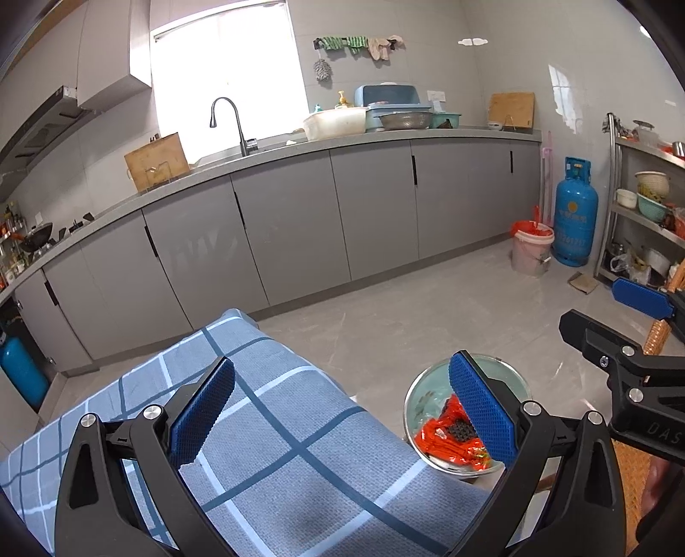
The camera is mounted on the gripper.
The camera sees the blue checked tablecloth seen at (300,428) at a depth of 26.6 centimeters.
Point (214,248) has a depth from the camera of 105.1 centimeters.
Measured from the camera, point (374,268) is 135.9 centimeters away.
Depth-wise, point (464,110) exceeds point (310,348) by 55.2 centimeters.
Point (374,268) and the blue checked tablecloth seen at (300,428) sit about 114.1 centimeters from each other.
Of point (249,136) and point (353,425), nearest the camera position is point (353,425).
